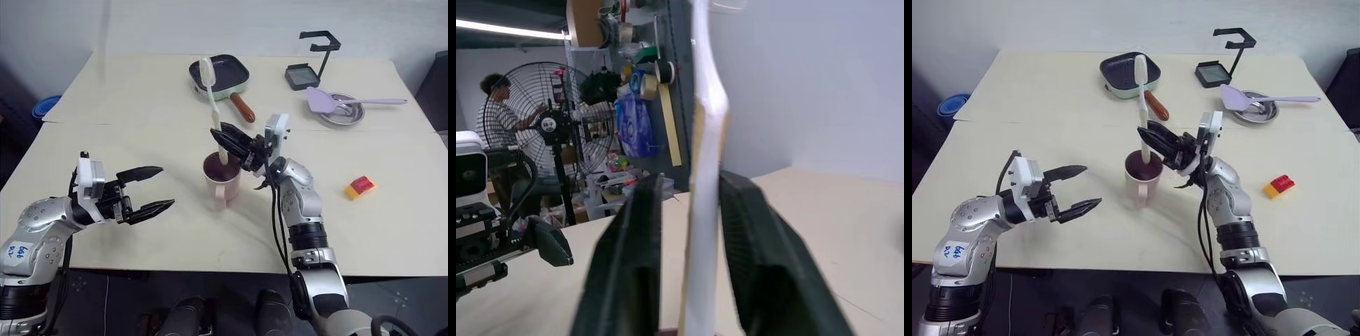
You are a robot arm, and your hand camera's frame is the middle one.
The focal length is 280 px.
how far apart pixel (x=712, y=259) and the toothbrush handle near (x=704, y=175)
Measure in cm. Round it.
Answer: 3 cm
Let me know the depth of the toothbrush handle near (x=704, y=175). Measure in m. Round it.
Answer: 0.09 m
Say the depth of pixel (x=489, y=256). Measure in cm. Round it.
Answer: 20 cm
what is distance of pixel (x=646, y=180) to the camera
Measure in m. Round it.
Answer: 0.09 m
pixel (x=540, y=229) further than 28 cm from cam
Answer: Nope
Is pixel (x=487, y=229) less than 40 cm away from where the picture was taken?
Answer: Yep
